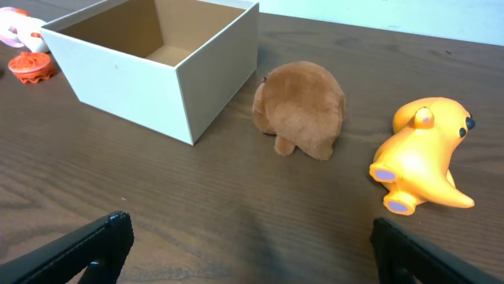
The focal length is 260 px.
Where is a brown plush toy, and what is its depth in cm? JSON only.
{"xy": [298, 110], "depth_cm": 24.7}
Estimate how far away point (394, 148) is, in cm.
22.2
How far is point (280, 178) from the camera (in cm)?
26.8
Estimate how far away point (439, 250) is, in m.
0.070
